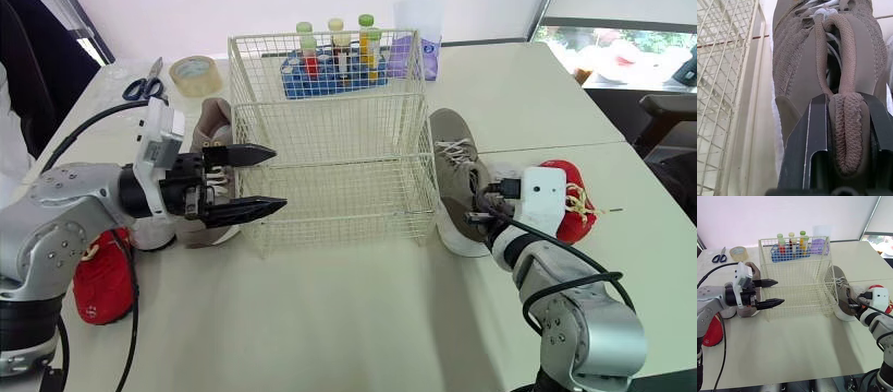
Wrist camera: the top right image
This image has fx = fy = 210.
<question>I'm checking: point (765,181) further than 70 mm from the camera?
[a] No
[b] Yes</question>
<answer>b</answer>
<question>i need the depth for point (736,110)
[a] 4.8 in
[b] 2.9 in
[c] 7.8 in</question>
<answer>c</answer>
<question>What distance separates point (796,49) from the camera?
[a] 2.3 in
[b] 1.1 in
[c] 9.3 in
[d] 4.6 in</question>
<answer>d</answer>
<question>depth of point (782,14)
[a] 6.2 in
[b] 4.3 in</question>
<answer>a</answer>
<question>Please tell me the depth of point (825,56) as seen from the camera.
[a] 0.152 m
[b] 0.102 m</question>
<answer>b</answer>
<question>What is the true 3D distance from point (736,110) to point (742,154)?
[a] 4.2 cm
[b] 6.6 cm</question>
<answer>a</answer>
